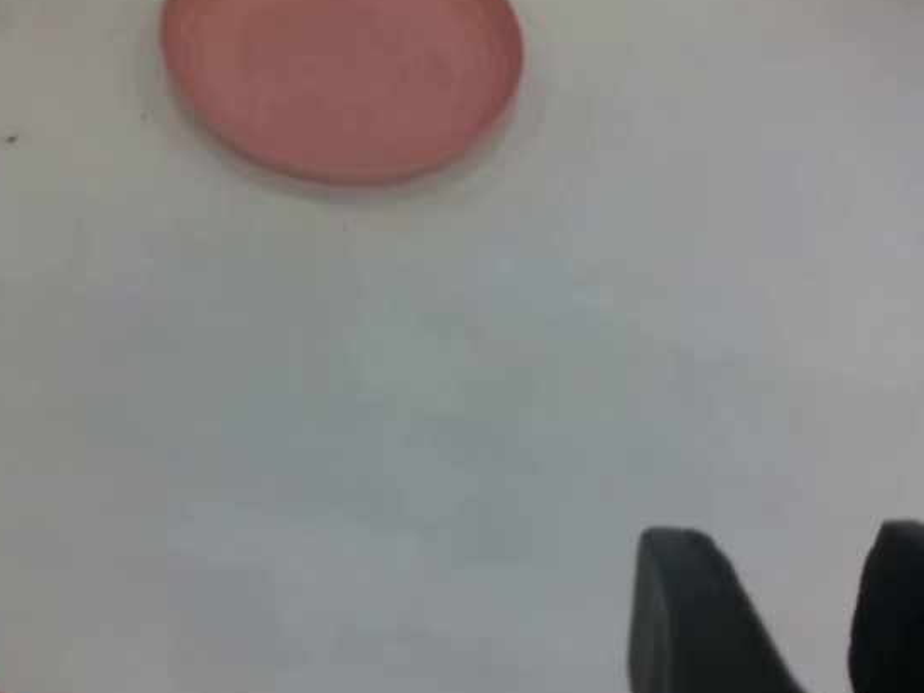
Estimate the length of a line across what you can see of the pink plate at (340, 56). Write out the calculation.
Physical span ≈ 20.2 cm
Edge pixels: (166, 58), (521, 58)
Span in pixels = 521 − 166 = 355 px
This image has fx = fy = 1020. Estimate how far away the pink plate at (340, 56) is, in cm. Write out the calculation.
Distance = focal length × physical span / span in pixels = 1020 × 20.2 / 355 = 58.0 cm
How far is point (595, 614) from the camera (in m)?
0.439
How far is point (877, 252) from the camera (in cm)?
55.6
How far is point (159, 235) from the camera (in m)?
0.523
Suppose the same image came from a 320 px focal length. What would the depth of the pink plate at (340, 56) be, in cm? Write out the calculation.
Distance = focal length × physical span / span in pixels = 320 × 20.2 / 355 = 18.2 cm
